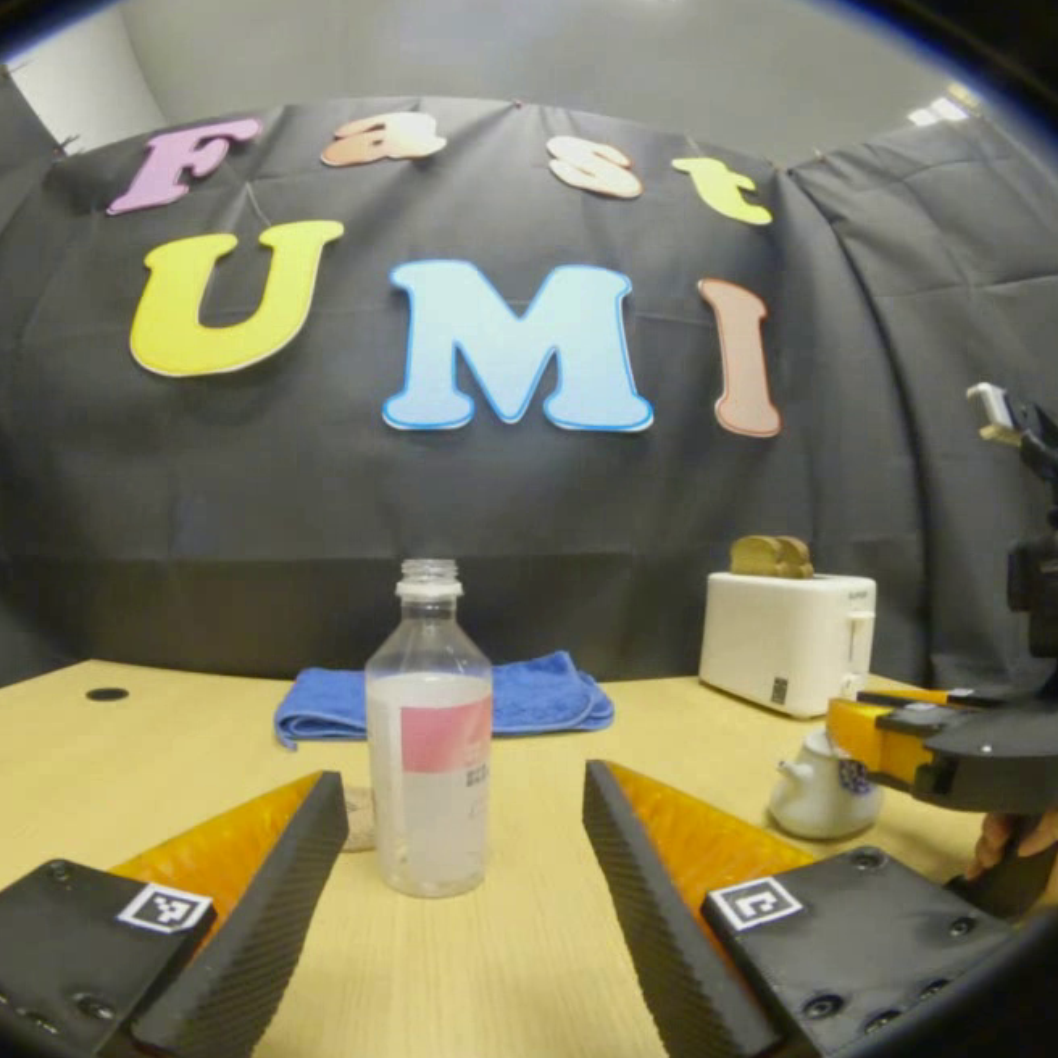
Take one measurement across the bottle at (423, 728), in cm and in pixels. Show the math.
Real size ≈ 5.9 cm
Endpoints: (366, 728), (491, 728)
Size in pixels = 491 - 366 = 125 px
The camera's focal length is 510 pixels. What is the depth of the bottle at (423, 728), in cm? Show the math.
Depth = focal length × real size / size in pixels = 510 × 5.9 / 125 = 24.1 cm
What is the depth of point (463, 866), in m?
0.233
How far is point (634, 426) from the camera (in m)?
0.687
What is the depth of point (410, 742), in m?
0.222
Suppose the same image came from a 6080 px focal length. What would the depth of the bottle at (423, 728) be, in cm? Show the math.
Depth = focal length × real size / size in pixels = 6080 × 5.9 / 125 = 287.0 cm
